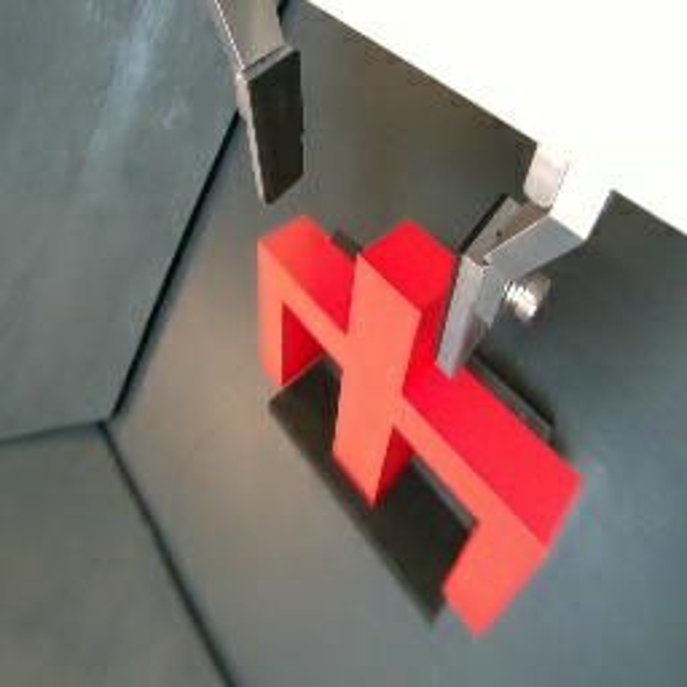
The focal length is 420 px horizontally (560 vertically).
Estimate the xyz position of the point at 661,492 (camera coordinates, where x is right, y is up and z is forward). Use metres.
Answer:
(0.141, -0.049, 0.179)

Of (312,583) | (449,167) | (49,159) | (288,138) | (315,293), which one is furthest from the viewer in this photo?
(49,159)

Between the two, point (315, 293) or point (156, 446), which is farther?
point (156, 446)

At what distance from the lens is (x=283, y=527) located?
0.898ft

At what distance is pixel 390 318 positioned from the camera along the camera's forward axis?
0.152 meters

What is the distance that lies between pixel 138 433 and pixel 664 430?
35.4cm

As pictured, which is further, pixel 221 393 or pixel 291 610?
pixel 221 393

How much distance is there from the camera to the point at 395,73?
0.835ft

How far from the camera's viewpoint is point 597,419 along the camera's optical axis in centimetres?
19.3

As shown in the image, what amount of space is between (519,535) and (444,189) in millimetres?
148

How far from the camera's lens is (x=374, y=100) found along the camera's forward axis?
260mm

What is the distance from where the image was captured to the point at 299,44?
29.2 cm

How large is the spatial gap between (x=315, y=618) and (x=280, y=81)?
0.744 feet

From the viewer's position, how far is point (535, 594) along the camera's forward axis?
0.200 meters

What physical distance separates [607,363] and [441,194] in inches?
4.17

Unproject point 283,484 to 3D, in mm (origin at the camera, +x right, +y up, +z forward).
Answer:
(-35, -70, 276)

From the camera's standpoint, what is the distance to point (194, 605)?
308mm

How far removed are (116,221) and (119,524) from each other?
17.8 cm

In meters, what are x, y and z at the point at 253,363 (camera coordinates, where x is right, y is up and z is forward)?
(-0.058, -0.011, 0.295)

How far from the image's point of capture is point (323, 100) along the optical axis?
0.279 meters

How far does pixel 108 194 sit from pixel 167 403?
0.127 metres

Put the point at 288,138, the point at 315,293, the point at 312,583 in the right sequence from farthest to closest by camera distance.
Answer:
the point at 312,583 > the point at 315,293 > the point at 288,138
